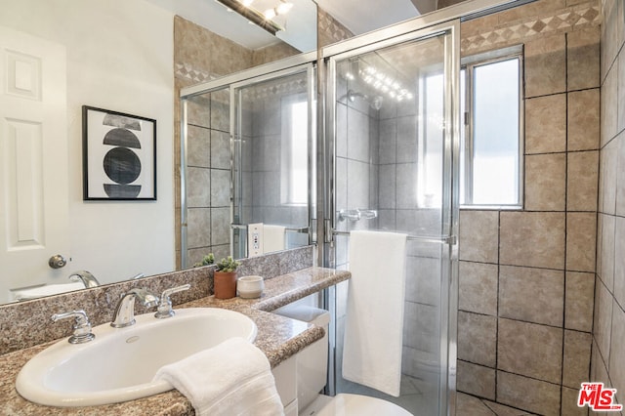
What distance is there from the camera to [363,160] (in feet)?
5.71

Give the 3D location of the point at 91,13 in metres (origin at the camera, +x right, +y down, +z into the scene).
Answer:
(-0.64, -0.56, 0.95)

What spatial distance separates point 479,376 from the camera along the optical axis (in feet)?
6.94

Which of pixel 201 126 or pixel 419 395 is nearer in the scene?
pixel 201 126

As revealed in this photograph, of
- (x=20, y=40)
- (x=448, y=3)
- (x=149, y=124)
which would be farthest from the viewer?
(x=448, y=3)

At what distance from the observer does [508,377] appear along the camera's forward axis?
79.6 inches

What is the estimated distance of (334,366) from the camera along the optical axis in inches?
70.1

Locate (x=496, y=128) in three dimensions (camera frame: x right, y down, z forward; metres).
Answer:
(1.21, -0.52, 2.16)

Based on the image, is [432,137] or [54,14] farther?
[432,137]

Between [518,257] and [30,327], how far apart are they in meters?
2.27

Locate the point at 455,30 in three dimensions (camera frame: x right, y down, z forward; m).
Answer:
(0.61, -0.75, 1.39)

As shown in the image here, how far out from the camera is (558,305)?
1.88 metres

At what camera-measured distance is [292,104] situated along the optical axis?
1.74 m

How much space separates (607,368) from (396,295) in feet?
2.94

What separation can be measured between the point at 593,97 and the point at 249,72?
5.92 ft

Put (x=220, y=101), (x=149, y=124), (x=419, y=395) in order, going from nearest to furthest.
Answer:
1. (x=149, y=124)
2. (x=220, y=101)
3. (x=419, y=395)

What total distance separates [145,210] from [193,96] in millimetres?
459

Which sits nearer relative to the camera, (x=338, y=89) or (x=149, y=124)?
(x=149, y=124)

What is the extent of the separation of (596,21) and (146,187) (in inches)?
92.1

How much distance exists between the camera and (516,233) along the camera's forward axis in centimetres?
200

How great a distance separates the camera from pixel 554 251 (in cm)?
189

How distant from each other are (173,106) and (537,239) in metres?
2.05

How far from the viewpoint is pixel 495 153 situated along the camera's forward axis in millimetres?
2170
